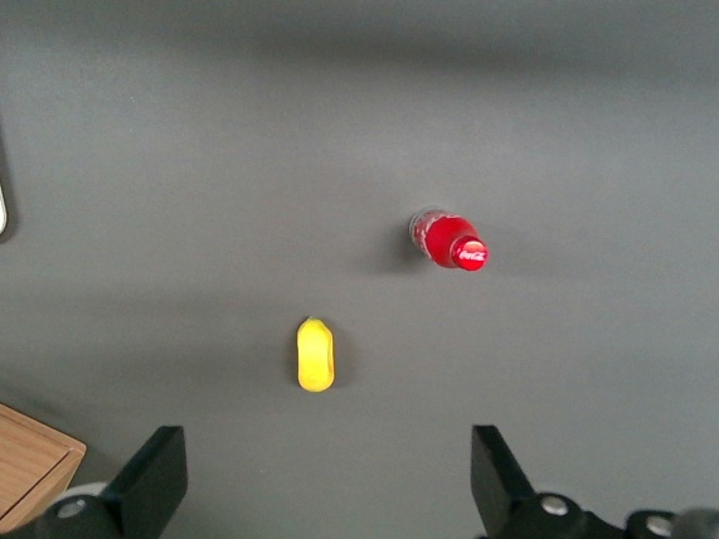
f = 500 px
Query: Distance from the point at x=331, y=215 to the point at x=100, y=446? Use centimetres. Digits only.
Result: 41.6
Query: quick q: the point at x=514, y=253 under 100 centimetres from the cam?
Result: Yes.
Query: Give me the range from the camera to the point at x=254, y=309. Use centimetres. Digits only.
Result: 60.7
